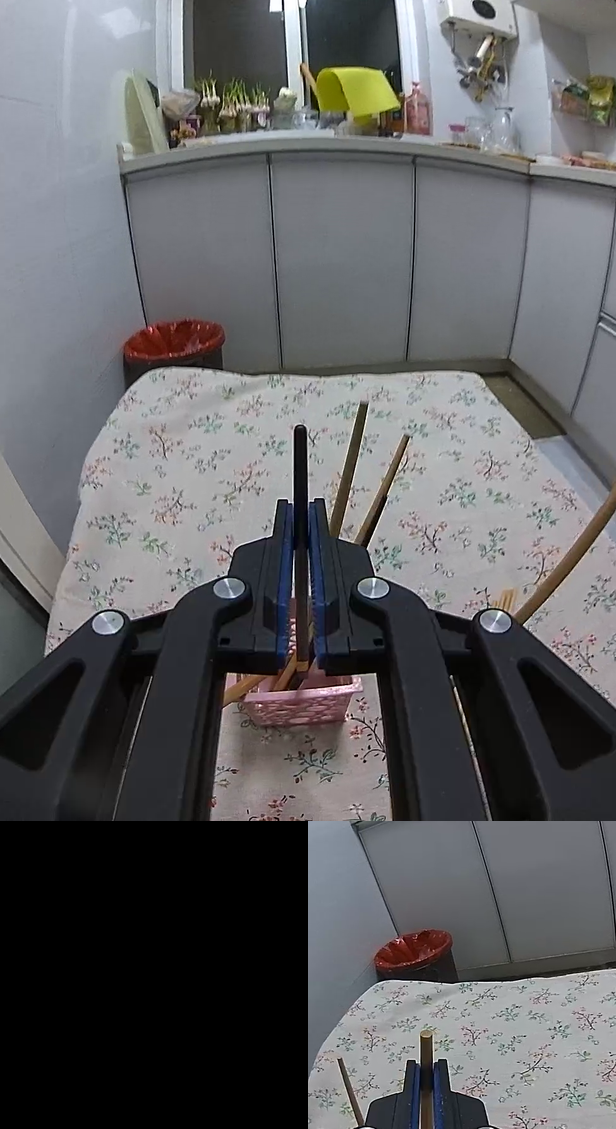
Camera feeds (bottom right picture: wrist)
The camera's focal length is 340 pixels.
In camera coordinates, the point at column 381, row 985 has a depth of seven hundred fifty-seven millimetres.
Comparing the point at column 454, row 1005 with the point at column 351, row 885, the object at greater depth is the point at column 351, row 885.
Of the pair the point at column 330, row 947 and the point at column 399, row 852, the one farther out is the point at column 399, row 852.
The point at column 348, row 889 has a depth from the camera of nine hundred ninety-five millimetres.
The camera sees the point at column 595, row 989 at a depth of five hundred ninety millimetres.
The point at column 348, row 889 and the point at column 399, row 852 sit about two hundred thirty-two millimetres from each other.
